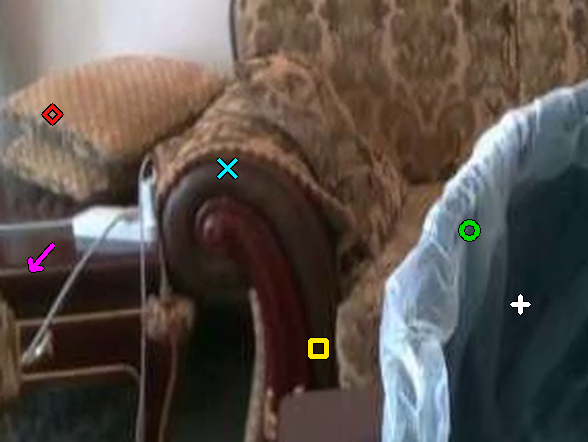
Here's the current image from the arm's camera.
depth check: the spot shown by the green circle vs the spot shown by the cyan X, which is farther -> the spot shown by the cyan X
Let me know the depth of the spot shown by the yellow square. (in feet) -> 4.4 feet or so.
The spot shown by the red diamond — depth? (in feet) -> It's roughly 5.5 feet from the lens.
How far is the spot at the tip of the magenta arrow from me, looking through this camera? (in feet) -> The depth is 4.6 feet.
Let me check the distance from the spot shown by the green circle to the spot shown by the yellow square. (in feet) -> roughly 3.7 feet
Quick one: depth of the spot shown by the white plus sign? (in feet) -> About 0.9 feet.
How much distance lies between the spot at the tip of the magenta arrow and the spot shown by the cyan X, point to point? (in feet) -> Just about 1.5 feet.
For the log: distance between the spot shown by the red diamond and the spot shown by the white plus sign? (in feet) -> Approximately 5.1 feet.
